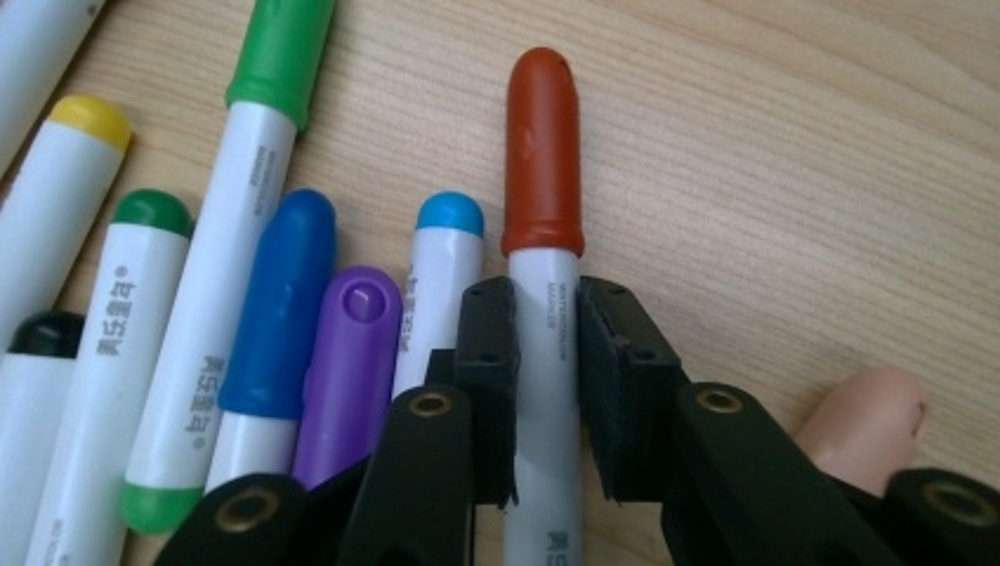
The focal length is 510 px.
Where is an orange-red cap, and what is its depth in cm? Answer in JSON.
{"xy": [543, 152], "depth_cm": 8.8}
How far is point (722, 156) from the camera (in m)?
0.12
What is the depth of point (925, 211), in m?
0.12
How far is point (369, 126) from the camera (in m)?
0.12
